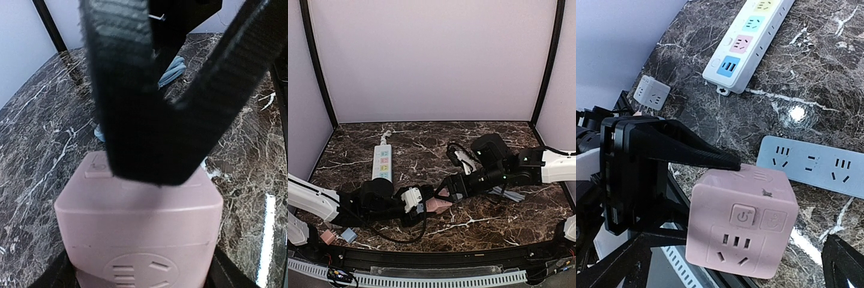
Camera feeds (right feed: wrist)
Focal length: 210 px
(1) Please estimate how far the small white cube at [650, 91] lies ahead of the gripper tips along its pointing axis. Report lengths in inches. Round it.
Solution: 13 inches
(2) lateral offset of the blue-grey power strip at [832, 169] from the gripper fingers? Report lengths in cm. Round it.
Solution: 10 centimetres right
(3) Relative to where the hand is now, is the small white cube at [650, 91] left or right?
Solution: Left
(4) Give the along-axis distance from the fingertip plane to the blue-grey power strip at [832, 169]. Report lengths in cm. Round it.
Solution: 10 centimetres
